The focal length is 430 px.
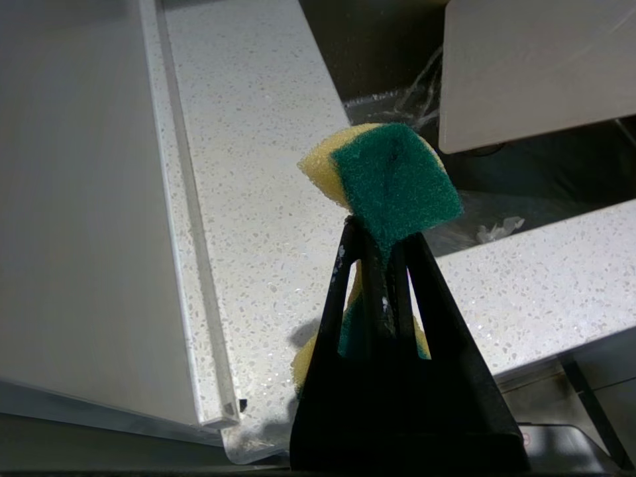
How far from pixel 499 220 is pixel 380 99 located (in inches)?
11.24

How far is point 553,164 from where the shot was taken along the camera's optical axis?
66.2 centimetres

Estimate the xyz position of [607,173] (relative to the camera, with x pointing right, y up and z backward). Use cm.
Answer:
(45.7, 10.3, -64.8)

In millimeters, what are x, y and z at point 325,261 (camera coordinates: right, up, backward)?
(7, -18, -335)

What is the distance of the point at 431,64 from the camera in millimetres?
707

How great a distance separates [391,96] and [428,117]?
0.075 m

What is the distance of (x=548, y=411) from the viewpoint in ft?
3.399

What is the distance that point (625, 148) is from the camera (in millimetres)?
666

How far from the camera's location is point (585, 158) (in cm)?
66.5

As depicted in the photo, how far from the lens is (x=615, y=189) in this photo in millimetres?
634

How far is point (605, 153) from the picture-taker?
0.665 m

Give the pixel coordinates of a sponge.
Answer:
(391, 175)

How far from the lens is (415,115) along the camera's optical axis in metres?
0.709
